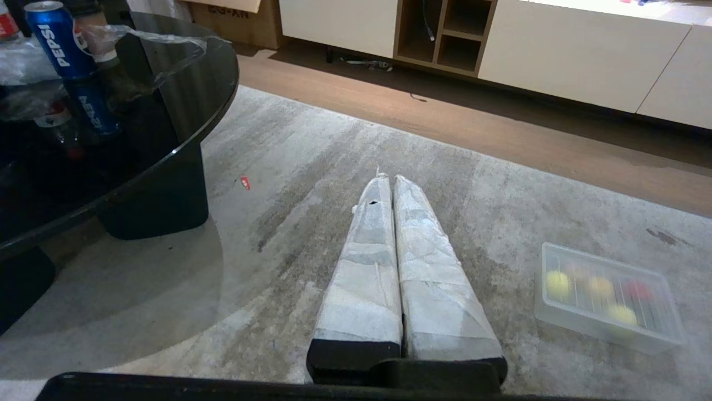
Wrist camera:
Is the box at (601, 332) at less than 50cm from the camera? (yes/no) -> no
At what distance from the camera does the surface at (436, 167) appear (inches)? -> 46.6
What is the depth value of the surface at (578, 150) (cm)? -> 128.8
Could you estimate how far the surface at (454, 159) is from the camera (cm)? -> 122.2
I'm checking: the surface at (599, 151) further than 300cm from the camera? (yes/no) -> no
